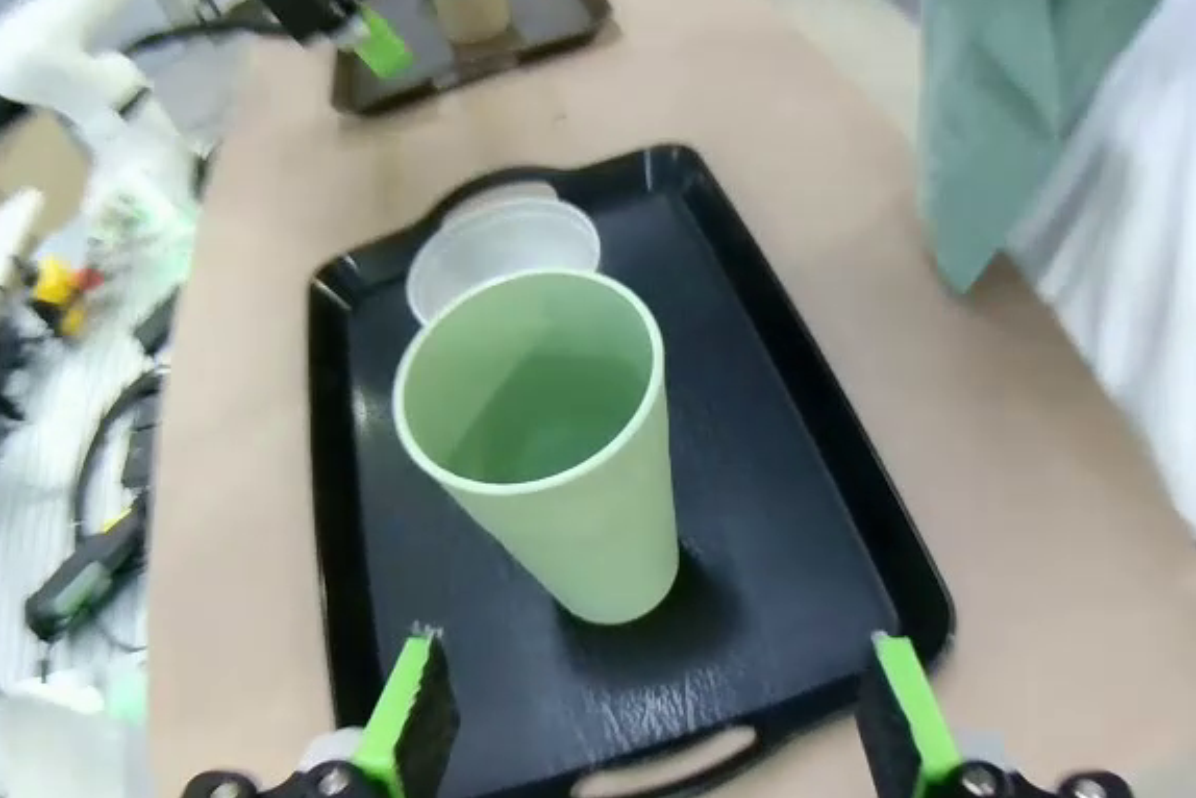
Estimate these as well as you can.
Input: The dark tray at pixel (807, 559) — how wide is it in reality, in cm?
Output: 29.2 centimeters
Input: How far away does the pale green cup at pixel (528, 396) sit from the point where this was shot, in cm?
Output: 29.7 centimeters
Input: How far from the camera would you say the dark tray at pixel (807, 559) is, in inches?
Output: 14.2 inches
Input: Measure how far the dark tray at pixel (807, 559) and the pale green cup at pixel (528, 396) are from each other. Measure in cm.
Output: 15.9 centimeters
